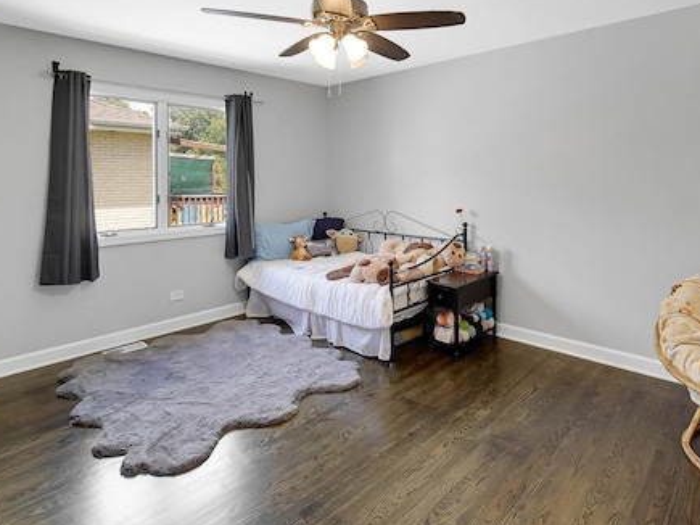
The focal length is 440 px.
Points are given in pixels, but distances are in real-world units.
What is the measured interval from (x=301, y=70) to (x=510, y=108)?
2.20 m

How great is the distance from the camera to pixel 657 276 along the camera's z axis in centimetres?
294

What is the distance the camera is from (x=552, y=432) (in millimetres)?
2479

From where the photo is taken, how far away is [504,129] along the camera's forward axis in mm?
3719

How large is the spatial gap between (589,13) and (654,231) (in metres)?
1.62

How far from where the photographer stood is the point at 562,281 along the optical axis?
3.49 m

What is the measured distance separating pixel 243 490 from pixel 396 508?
73 centimetres

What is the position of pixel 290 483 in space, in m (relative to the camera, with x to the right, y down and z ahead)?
(-0.26, 1.05, 2.27)

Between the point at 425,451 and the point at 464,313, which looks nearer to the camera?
the point at 425,451

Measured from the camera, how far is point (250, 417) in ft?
9.30

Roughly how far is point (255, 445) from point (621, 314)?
2717mm

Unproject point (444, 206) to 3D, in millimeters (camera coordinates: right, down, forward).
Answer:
(977, -568, 4317)

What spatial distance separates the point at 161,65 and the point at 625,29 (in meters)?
3.95

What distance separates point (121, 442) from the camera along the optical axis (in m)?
2.69

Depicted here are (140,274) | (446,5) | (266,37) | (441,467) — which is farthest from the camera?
(140,274)

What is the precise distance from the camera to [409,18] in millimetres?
2181

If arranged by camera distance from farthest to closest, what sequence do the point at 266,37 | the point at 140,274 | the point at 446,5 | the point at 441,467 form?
the point at 140,274
the point at 266,37
the point at 446,5
the point at 441,467

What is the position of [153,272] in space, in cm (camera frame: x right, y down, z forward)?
(-177, 7, 444)

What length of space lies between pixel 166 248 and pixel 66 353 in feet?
3.70

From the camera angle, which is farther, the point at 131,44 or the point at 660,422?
the point at 131,44

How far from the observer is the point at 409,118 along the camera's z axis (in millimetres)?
4503

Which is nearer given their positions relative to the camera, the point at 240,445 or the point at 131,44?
the point at 240,445

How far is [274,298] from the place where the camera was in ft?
14.9
